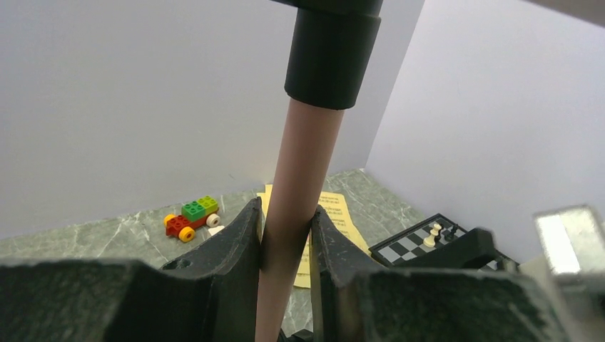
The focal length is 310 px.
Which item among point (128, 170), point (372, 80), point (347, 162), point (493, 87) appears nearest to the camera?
point (128, 170)

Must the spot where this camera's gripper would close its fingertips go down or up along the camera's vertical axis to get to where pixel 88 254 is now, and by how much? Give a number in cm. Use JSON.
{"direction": "down", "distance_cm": 11.8}

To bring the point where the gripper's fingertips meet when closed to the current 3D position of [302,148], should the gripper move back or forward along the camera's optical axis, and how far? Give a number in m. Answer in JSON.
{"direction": "back", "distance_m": 0.041}

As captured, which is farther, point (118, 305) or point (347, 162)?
point (347, 162)

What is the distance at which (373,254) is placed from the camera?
0.636 meters

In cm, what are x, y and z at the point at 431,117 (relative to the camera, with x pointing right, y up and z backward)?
(35.0, 14.9, -82.9)

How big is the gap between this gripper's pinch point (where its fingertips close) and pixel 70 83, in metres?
0.482

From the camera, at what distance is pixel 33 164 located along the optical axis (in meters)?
0.481

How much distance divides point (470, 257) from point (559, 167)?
607 millimetres

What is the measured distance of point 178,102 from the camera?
56.5cm

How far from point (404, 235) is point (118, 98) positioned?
63.5 centimetres

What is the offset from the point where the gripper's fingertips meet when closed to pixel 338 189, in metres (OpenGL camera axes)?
(0.110, -0.028, -0.718)

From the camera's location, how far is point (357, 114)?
87.4cm

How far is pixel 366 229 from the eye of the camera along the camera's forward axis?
0.735 metres

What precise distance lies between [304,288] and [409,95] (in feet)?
2.002

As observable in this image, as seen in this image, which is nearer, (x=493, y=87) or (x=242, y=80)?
(x=242, y=80)

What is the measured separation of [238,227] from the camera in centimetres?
10.8

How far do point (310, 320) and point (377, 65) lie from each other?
2.116 ft

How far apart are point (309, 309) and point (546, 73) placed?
0.658 m

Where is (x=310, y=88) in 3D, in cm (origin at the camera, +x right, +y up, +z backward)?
(0.3, 2.7, -9.9)

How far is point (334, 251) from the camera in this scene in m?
0.087

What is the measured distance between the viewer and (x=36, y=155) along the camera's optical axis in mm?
477

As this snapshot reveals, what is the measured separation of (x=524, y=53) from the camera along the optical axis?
643 millimetres

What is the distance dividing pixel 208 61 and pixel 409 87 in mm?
564

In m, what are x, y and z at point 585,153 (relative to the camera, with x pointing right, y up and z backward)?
(0.552, 0.038, -0.593)

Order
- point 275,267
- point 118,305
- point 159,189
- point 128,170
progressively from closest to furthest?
point 118,305, point 275,267, point 128,170, point 159,189

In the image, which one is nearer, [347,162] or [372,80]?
[372,80]
